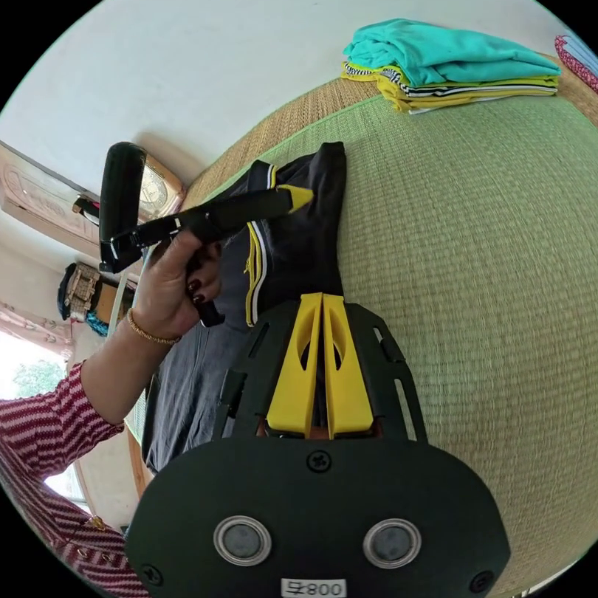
Need depth of the point at (x=444, y=165) from the camera. I need it in m. -> 0.145
How far is the point at (x=454, y=312) from where the picture was taken? I need it in m. -> 0.115
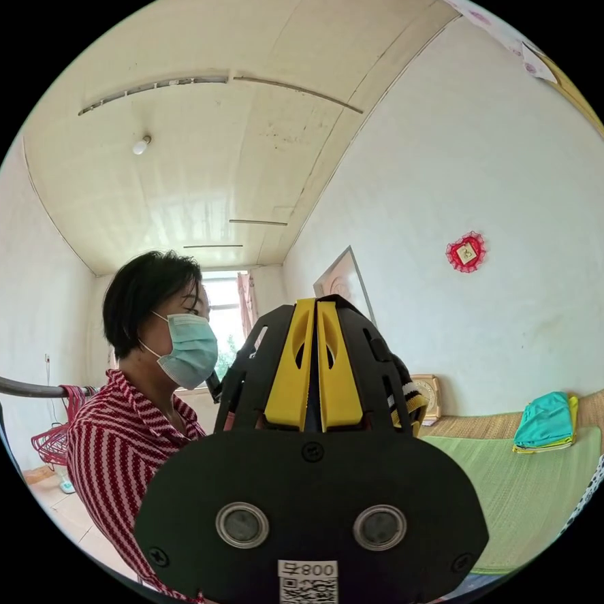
Need depth of the point at (x=234, y=300) from the camera. I need it in m. -> 3.633
How far is the point at (x=180, y=248) from where the picture was taken? I need it in m. -> 2.612
